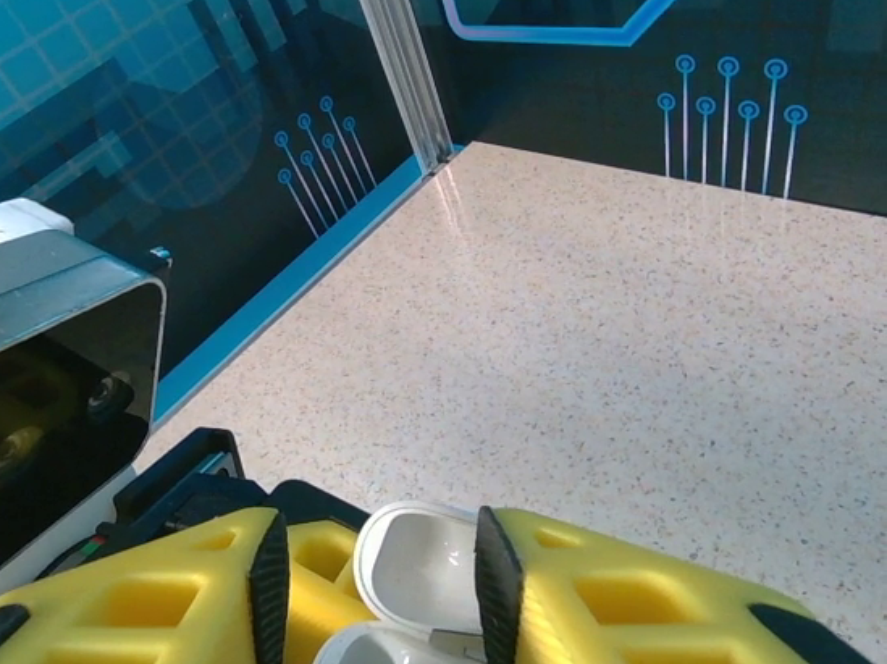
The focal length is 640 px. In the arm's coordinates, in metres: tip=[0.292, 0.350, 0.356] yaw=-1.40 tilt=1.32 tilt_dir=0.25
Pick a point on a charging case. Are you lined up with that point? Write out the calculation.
Charging case: pixel (414, 548)
Spot straight below the gripper: (425, 604)
Offset right in the picture ≈ -0.001 m
Offset up in the picture ≈ 0.008 m
Picture right, in the arm's axes = (cos(yaw), sin(yaw)) = (cos(-1.40), sin(-1.40)) = (0.170, -0.985)
Picture up, in the arm's axes = (-sin(yaw), cos(yaw)) = (0.985, 0.170)
Move = offset right × picture right + offset up × picture up = -0.001 × (0.170, -0.985) + 0.008 × (0.985, 0.170) = (0.008, 0.002) m
Goal = tip + move = (0.292, 0.350) + (0.008, 0.002) = (0.300, 0.352) m
Distance to move = √(0.008² + 0.002²) = 0.008 m
Lined up (within 0.02 m)? 0.008 < 0.02, so yes
